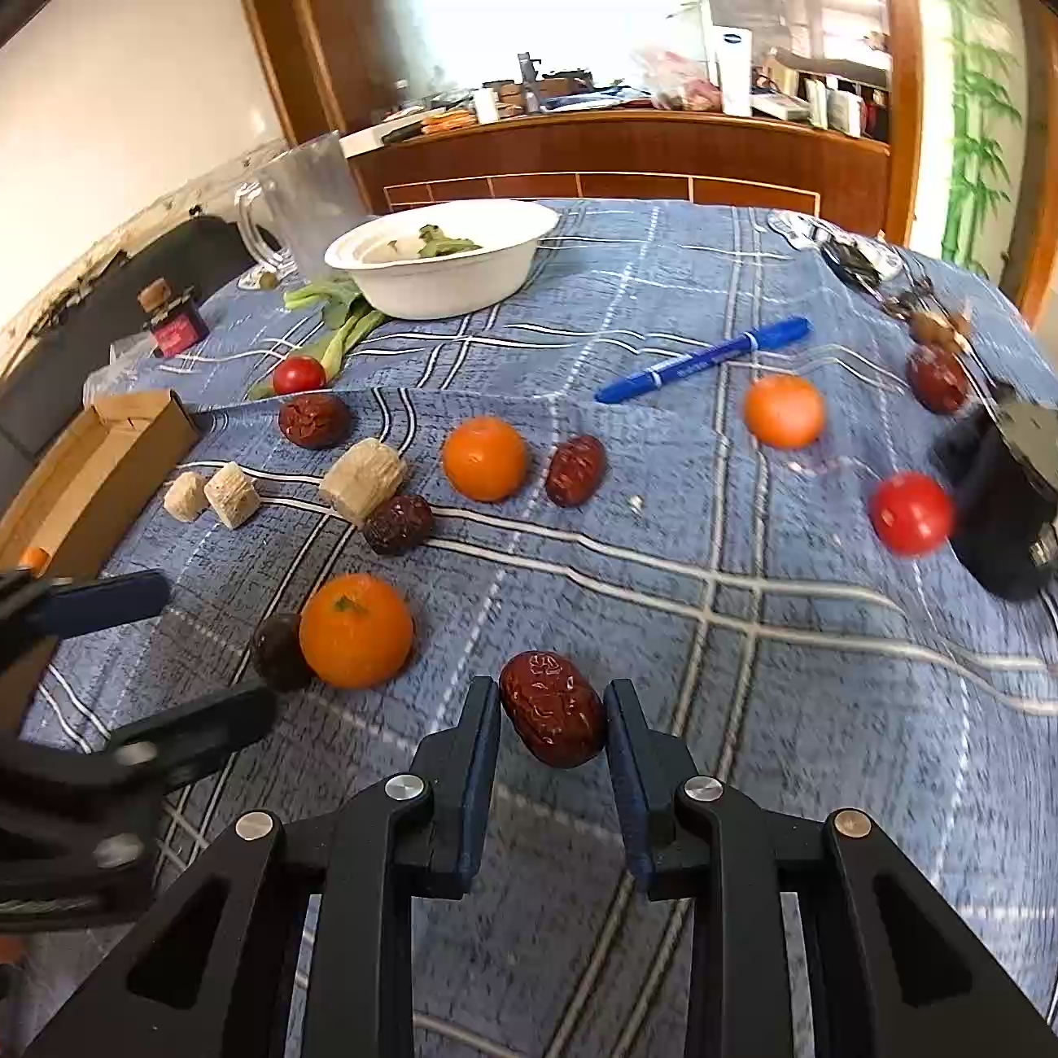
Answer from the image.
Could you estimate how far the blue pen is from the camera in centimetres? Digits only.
21.7

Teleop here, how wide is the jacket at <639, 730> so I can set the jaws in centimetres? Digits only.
Not in frame

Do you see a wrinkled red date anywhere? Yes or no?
Yes

